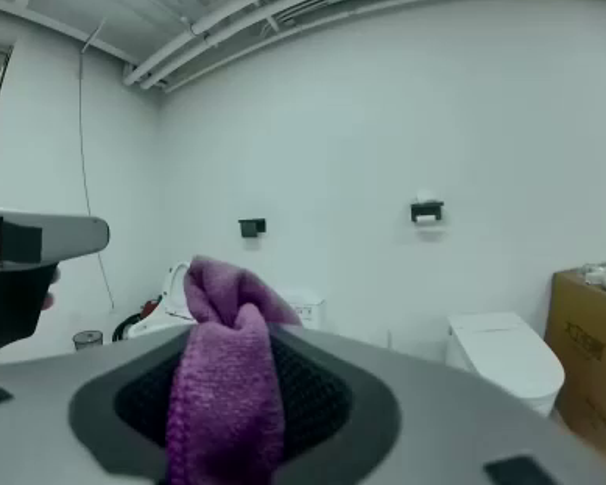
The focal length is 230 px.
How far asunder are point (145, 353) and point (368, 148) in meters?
1.587

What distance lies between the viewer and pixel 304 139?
1.559 metres

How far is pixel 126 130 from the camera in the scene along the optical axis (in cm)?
160.2

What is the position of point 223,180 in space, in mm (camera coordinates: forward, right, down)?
(1790, -634, -507)

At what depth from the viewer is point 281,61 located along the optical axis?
5.013 feet

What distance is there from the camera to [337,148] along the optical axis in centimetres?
150.5

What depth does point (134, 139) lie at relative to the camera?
1.694 meters

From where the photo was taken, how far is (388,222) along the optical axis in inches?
57.76

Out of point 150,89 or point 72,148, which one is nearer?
point 72,148

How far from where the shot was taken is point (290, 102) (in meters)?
1.551

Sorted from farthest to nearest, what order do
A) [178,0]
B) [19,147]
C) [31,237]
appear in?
1. [178,0]
2. [19,147]
3. [31,237]

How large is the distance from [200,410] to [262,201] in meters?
1.696

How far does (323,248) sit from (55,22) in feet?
8.841

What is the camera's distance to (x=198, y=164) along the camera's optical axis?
6.080 feet

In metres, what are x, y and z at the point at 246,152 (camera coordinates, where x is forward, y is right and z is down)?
(1.699, -0.414, -0.701)

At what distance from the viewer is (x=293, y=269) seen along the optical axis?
1.683 metres

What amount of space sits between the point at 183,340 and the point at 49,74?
2.356 metres

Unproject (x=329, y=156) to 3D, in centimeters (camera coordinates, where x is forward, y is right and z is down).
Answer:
(152.5, 19.1, -55.8)

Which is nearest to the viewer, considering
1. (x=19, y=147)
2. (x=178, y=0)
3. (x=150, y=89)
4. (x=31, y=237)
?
(x=31, y=237)

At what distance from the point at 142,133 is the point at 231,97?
0.987 metres

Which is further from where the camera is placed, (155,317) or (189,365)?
(155,317)

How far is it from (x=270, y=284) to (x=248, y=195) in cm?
69.2

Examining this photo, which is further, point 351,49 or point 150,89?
point 150,89
